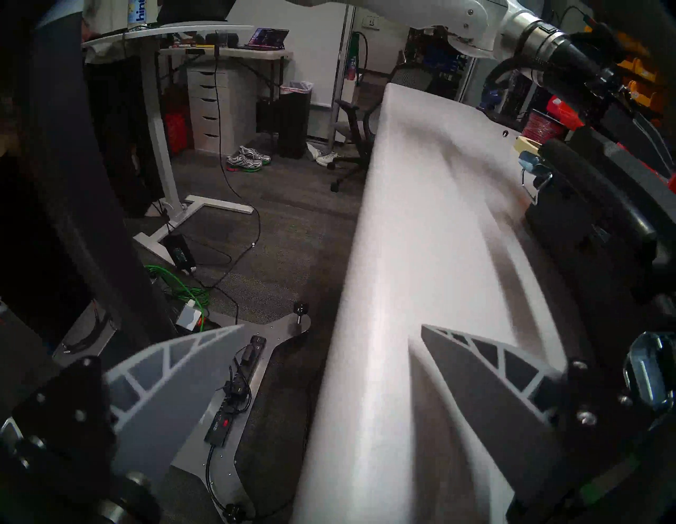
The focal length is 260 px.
[request] From this vantage point, how far off is point x=287, y=495?
[reply] 67cm
[request] For this image, is the table at x=420, y=256 less than 10cm away from the camera?
[reply] nope
[request] What's the depth of point x=301, y=32 in this frame?
[reply] 190cm
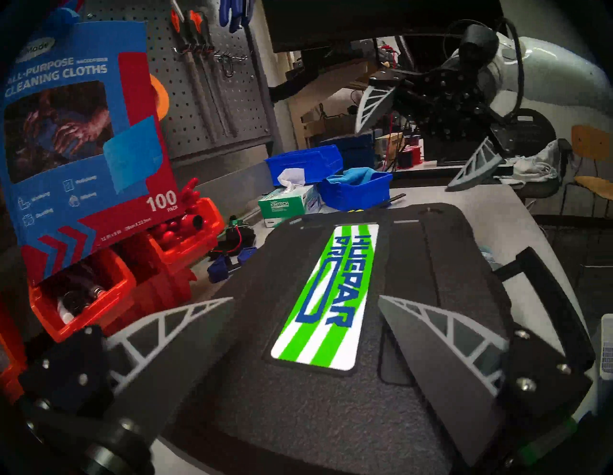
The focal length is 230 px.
[request] From this vantage point, how far off is the blue bin at x=355, y=190?
[reply] 51cm
[request] For this image, is the red bin at x=83, y=292 less than 50cm away from the camera?
[reply] yep
[request] What's the depth of the green-striped sticker at x=326, y=295 in this frame?
[reply] 15cm
